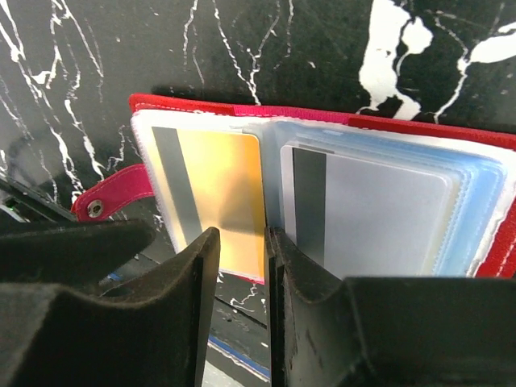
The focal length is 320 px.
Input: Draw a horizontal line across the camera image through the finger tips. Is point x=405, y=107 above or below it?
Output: above
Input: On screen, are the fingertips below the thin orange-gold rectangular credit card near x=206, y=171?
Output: yes
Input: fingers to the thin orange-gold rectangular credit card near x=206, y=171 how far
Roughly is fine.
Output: 3cm
